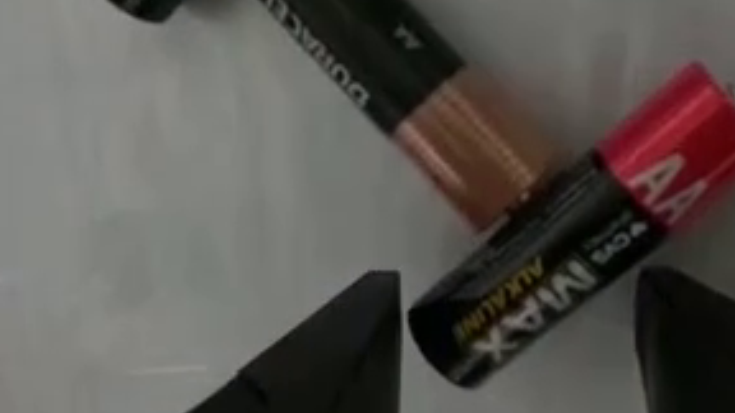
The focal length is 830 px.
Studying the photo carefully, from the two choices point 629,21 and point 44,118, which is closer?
point 629,21

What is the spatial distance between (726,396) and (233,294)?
0.075 metres

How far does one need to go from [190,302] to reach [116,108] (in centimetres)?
3.2

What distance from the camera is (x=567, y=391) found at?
113mm

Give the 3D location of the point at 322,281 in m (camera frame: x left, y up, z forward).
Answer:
(0.006, -0.011, 0.123)

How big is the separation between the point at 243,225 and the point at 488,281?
0.043 m

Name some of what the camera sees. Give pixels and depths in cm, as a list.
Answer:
- red-and-black battery (590, 230): 9.3 cm

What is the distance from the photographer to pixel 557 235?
0.094 meters

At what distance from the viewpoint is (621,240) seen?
92mm

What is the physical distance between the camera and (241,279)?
0.419 ft

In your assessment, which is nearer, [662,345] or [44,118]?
[662,345]

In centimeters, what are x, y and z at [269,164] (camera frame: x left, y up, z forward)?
(1.4, 0.6, 12.1)

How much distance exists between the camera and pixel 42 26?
0.129 metres

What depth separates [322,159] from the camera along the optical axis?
0.118m

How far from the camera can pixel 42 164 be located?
13.6cm

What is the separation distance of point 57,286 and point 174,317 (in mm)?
22

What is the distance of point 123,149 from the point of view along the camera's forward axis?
0.129 metres
